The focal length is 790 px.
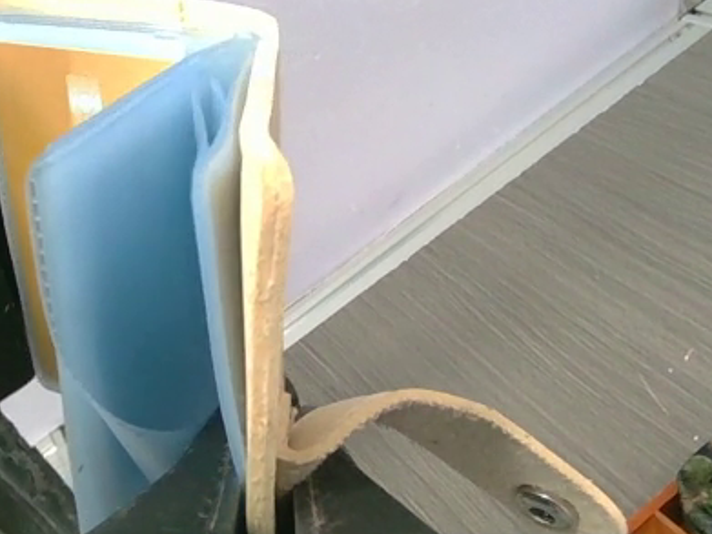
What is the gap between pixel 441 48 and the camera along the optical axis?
0.754 metres

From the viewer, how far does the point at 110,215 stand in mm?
99

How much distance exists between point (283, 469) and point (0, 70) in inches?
4.67

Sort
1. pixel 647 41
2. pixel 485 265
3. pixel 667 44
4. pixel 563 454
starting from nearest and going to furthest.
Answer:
pixel 563 454, pixel 485 265, pixel 667 44, pixel 647 41

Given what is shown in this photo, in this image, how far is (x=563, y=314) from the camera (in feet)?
2.051

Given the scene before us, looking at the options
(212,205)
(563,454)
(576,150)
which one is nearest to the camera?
(212,205)

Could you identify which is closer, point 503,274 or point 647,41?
point 503,274

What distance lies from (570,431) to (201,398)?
0.482 meters

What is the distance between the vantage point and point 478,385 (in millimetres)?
606

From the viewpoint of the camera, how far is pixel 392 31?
718 mm

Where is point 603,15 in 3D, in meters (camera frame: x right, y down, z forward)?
(0.249, -0.254, 0.847)

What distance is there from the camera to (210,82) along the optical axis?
0.342ft

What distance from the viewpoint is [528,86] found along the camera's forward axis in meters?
0.840

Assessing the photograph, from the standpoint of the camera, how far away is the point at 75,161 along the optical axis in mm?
95

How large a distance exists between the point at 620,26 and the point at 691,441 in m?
0.503

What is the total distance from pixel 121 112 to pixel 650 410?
51.6cm

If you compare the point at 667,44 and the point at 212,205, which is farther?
the point at 667,44

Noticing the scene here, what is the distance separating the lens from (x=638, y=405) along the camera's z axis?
55.2cm

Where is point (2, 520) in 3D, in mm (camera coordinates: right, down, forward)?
(-74, 53, 156)

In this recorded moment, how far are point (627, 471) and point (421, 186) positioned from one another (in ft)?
1.272

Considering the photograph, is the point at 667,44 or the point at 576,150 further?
the point at 667,44

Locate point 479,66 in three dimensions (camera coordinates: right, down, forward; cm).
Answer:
(11.7, -19.2, 79.1)

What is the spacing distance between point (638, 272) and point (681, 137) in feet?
0.511
